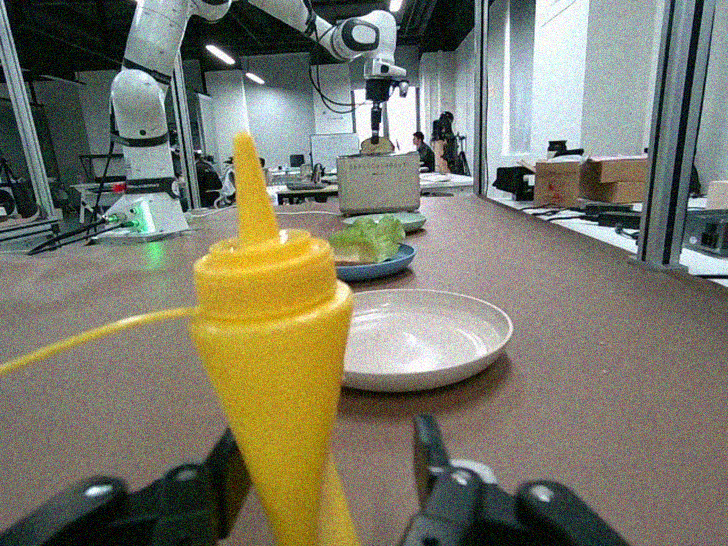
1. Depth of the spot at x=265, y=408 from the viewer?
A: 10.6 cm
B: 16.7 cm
A: 10.6 cm
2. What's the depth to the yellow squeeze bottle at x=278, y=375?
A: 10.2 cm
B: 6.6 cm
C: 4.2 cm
A: 10.2 cm
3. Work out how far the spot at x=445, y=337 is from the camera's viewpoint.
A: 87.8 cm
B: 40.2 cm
B: 40.2 cm
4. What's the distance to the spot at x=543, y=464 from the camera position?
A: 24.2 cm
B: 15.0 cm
A: 24.2 cm
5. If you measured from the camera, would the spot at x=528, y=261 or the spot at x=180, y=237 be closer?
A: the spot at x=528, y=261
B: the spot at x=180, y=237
A: the spot at x=528, y=261
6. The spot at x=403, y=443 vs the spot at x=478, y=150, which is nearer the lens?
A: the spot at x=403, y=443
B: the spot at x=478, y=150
A: the spot at x=403, y=443
